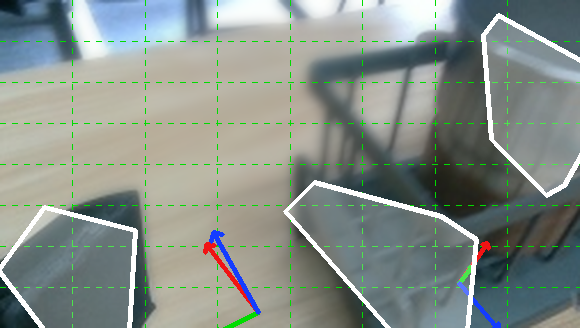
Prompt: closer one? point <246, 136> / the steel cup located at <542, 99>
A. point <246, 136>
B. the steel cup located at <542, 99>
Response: B.

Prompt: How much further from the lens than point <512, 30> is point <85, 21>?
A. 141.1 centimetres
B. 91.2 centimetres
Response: A.

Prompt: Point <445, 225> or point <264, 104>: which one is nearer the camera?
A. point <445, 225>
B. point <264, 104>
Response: A.

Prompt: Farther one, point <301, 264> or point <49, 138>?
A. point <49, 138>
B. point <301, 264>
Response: A.

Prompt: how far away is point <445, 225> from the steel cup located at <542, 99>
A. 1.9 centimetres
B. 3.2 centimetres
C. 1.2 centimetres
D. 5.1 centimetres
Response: D.

